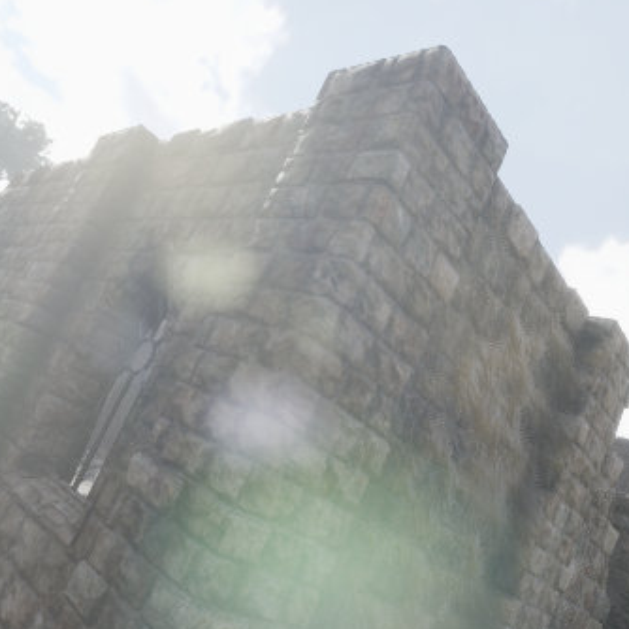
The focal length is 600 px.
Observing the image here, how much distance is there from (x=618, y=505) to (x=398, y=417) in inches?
333

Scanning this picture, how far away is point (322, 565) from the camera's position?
478cm

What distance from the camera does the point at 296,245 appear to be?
503 cm

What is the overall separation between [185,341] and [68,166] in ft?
21.7

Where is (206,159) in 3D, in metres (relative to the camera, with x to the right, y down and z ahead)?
(-1.40, -1.96, 7.56)

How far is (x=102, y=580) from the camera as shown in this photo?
14.5 feet

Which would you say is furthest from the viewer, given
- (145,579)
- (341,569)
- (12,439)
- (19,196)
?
(19,196)

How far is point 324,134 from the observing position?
18.2 ft

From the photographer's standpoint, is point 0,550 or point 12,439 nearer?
point 0,550

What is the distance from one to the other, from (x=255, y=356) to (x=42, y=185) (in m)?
8.70

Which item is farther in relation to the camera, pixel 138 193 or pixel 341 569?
pixel 138 193

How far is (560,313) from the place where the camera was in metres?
7.86

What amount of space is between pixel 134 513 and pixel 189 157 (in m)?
4.93

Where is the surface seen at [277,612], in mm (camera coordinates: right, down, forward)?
(-291, 2249, 4464)

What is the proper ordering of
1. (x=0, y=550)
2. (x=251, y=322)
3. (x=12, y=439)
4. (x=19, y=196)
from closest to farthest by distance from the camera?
(x=251, y=322) < (x=0, y=550) < (x=12, y=439) < (x=19, y=196)

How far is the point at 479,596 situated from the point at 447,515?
4.66ft

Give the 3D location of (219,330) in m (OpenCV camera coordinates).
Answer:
(-0.83, 0.14, 5.08)

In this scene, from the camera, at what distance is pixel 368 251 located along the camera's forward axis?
4.74 meters

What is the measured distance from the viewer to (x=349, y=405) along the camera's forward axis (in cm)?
477

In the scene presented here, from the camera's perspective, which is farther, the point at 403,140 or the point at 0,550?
the point at 0,550

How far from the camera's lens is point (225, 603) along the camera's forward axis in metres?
4.07

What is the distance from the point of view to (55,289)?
25.9 feet

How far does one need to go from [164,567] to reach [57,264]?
17.2 ft
